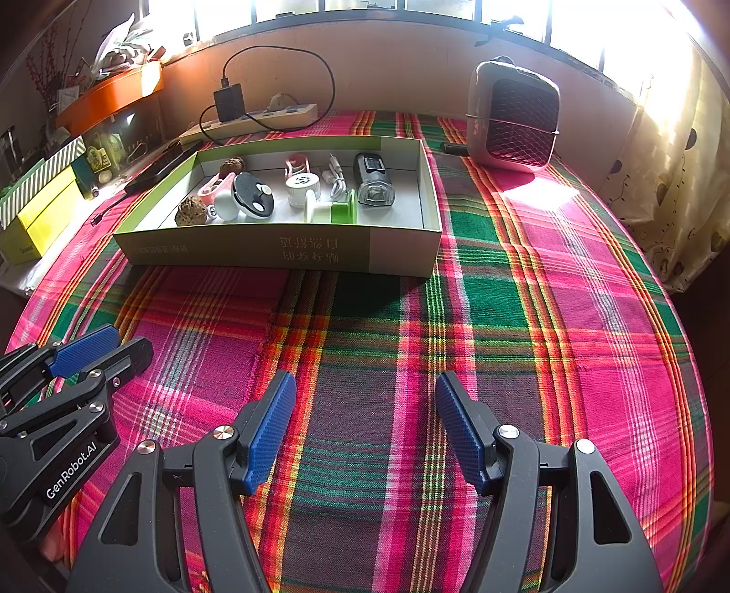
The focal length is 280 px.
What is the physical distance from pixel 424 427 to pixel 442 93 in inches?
21.14

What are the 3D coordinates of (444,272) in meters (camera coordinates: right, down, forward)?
(0.050, -0.021, 0.167)

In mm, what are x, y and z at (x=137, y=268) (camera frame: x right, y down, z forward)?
(-187, -31, 175)

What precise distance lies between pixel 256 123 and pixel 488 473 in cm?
49.4

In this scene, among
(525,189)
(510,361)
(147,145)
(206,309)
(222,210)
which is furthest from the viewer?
(147,145)

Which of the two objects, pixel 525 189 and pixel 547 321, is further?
pixel 525 189

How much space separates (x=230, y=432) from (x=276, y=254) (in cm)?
11.0

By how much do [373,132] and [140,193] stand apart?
13.28 inches

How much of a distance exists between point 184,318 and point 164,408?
0.057 m

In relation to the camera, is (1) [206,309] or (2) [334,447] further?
(1) [206,309]

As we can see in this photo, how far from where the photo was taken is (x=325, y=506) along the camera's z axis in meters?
0.090

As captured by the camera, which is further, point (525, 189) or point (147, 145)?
point (147, 145)

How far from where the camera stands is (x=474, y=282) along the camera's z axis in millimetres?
162

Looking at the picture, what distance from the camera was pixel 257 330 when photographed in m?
0.141

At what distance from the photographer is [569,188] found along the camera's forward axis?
0.272 meters

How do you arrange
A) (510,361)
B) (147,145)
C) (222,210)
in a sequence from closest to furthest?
1. (510,361)
2. (222,210)
3. (147,145)

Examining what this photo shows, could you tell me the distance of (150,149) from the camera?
0.412 metres

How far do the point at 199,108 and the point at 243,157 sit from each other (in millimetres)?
407

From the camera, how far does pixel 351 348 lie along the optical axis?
136 millimetres

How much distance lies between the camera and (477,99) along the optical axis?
0.220 metres

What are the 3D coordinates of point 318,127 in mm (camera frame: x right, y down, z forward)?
(-68, -270, 360)

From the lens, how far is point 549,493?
8.5 centimetres

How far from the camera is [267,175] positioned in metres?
0.245
